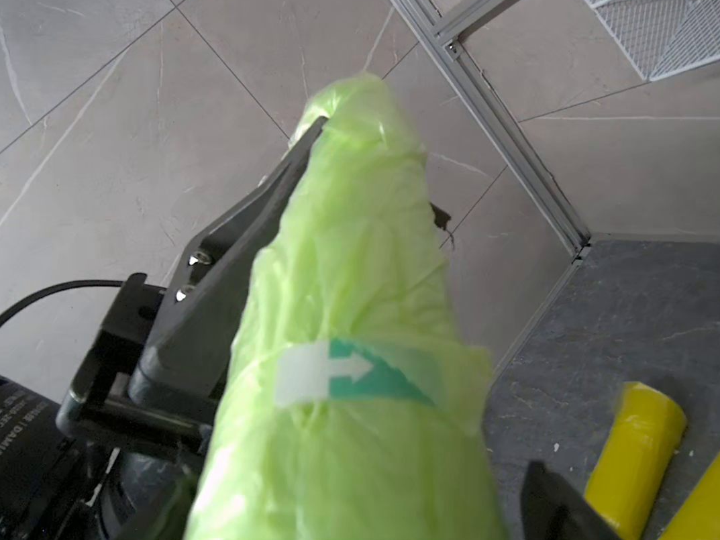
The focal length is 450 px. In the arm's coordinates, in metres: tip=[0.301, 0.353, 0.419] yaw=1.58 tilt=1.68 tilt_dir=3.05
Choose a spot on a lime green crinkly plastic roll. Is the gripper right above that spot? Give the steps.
Lime green crinkly plastic roll: at (352, 331)
Spot straight below the gripper: below the picture
Error right in the picture: about 0.021 m
Error up in the picture: about -0.005 m (measured in the arm's xy plane; from this camera angle, the point appears above the landing spot)
Picture right, in the arm's axes = (cos(yaw), sin(yaw)) = (cos(1.58), sin(1.58)) = (-0.009, 1.000)
Picture up, in the arm's axes = (-sin(yaw), cos(yaw)) = (-1.000, -0.009)
Move = error right * picture right + error up * picture up = 0.021 * (-0.009, 1.000) + (-0.005) * (-1.000, -0.009) = (0.005, 0.021) m
New position = tip + move = (0.301, 0.353) + (0.005, 0.021) = (0.306, 0.374) m
Length of the move = sqrt(0.005^2 + 0.021^2) = 0.022 m
Lined up (within 0.02 m)? 0.022 >= 0.02, so no
